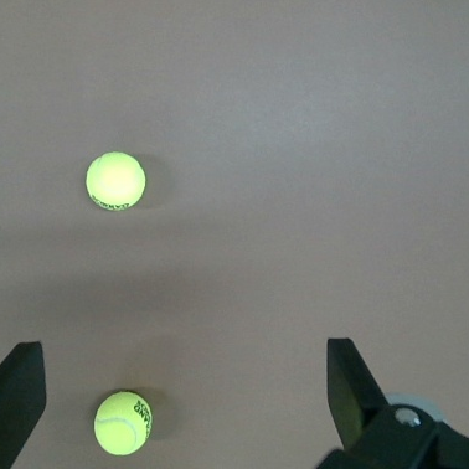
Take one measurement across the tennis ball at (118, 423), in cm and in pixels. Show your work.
Physical size ≈ 6.5 cm
Opposite edges: (94, 423), (151, 423)
Apparent size = 151 - 94 = 57 px
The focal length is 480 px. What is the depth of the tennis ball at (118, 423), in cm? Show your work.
Distance = focal length * physical size / apparent size = 480 * 6.5 / 57 = 54.7 cm
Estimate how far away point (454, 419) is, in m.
0.61
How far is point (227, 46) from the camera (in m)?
0.59
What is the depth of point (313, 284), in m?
0.60
